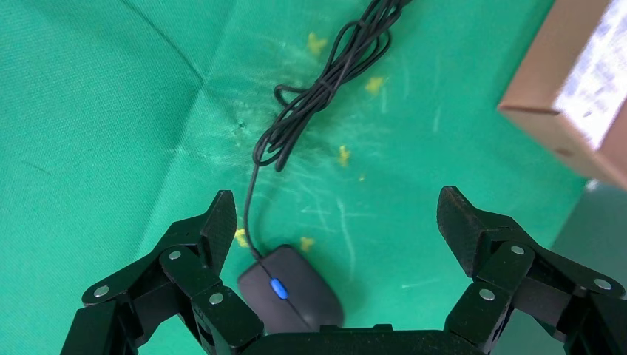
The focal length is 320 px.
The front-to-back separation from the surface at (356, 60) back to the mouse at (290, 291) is thirty-seven millimetres.
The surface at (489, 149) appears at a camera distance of three hundred fourteen millimetres.
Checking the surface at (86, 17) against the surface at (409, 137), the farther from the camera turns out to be the surface at (409, 137).
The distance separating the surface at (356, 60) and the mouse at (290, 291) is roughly one hundred eighty-eight millimetres.
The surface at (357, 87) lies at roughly two hundred forty-five millimetres from the camera.
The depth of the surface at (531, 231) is three hundred eighty-one millimetres.
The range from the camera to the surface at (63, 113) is one hundred eighty-three millimetres.
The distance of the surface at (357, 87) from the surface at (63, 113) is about one hundred eighty-nine millimetres.
